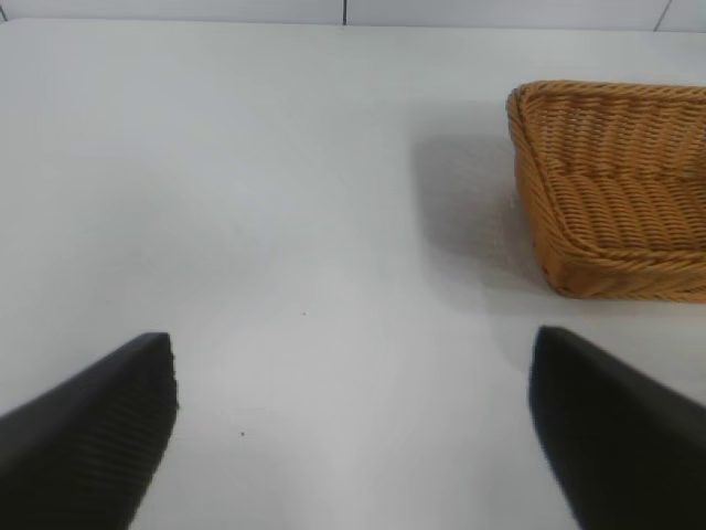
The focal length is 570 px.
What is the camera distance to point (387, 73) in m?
0.633

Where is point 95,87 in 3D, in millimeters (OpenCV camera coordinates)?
(-271, -167, 582)

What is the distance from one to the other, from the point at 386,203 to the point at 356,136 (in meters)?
0.098

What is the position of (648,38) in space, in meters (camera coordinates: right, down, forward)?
(0.364, -0.271, 0.727)

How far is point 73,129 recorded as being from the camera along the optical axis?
0.537 m

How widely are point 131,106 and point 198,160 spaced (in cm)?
11.1

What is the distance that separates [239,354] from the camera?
0.392 metres

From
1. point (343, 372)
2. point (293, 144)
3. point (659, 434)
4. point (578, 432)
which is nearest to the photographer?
point (659, 434)

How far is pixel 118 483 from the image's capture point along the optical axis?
9.7 centimetres

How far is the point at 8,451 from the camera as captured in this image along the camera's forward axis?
7.3 centimetres

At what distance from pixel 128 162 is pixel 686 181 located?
1.673 ft

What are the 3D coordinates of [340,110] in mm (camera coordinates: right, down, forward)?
(-22, -144, 582)

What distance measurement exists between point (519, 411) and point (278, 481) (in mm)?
163

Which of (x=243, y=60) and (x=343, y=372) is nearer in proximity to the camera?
(x=343, y=372)

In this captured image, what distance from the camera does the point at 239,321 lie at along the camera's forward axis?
16.07 inches

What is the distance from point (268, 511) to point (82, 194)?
0.307m

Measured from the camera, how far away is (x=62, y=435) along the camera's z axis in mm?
79

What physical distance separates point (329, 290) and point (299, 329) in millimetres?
40

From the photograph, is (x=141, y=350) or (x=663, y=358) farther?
(x=663, y=358)

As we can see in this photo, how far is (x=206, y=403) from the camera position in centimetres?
37.0

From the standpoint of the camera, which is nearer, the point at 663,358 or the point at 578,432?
the point at 578,432

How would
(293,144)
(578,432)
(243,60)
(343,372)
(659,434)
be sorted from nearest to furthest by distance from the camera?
(659,434)
(578,432)
(343,372)
(293,144)
(243,60)

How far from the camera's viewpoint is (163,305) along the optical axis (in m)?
0.414
